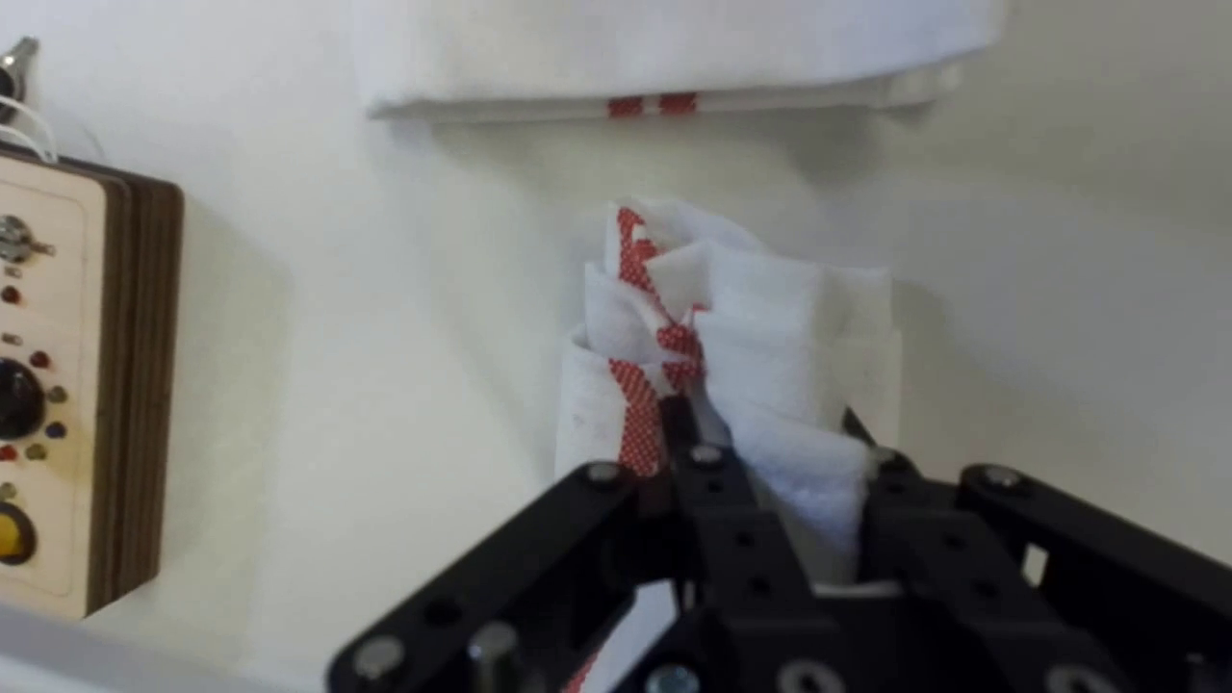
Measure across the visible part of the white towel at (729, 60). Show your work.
True size ≈ 15.1 cm
Edges: (355, 60), (956, 60)
Apparent size = 956 − 355 = 601 px
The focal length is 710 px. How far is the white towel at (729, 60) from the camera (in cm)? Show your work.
Depth = focal length × true size / apparent size = 710 × 15.1 / 601 = 17.8 cm
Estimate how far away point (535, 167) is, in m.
0.208
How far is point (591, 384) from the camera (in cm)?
16.7
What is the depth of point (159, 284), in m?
0.233
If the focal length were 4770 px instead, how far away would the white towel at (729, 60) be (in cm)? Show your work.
Depth = focal length × true size / apparent size = 4770 × 15.1 / 601 = 119.8 cm
